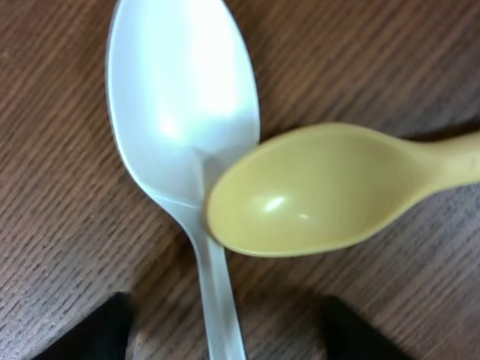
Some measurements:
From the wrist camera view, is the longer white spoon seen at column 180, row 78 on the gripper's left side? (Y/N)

Y.

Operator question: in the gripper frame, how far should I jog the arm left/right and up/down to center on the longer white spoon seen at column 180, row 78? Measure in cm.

1.2 centimeters left / 5.9 centimeters up.

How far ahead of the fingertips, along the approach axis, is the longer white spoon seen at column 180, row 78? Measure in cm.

About 2.2 centimeters.

